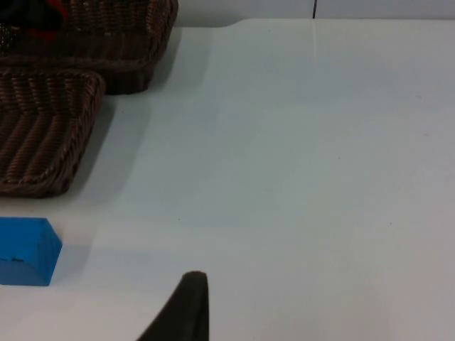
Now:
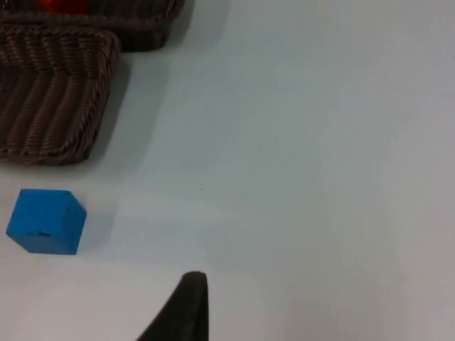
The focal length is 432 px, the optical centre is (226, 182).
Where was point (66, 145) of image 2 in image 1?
[45, 173]
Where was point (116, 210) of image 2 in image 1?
[93, 240]
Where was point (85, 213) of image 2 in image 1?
[61, 244]
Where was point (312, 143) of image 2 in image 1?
[289, 175]
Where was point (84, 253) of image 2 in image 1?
[58, 283]
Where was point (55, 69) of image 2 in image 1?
[39, 109]
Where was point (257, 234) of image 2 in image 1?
[236, 262]
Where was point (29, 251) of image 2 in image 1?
[2, 283]
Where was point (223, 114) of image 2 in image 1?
[203, 149]
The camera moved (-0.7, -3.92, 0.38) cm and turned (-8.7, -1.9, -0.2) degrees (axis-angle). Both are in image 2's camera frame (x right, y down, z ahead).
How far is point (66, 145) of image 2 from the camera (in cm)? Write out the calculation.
In image 1: (45, 173)
Lens distortion: small
With the camera's turn undone = (45, 173) rotated by (8.7, 1.9, 0.2) degrees = (59, 107)
Parallax in y = 107 - 145 = -38 px
Pixels from centre = 107 - 182 = -75 px
Depth = (focal length * move down - pixels from centre * move ahead) / parallax = (432 * (-3.92) - (-75) * 0.38) / (-38) = (-1693.44 - (-28.5)) / (-38) = -1664.94 / (-38) = 43.8 cm
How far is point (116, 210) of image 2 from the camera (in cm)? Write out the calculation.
In image 1: (93, 240)
Lens distortion: small
With the camera's turn undone = (93, 240) rotated by (8.7, 1.9, 0.2) degrees = (110, 173)
Parallax in y = 173 - 210 = -37 px
Pixels from centre = 173 - 182 = -9 px
Depth = (focal length * move down - pixels from centre * move ahead) / parallax = (432 * (-3.92) - (-9) * 0.38) / (-37) = (-1693.44 - (-3.42)) / (-37) = -1690.02 / (-37) = 45.7 cm
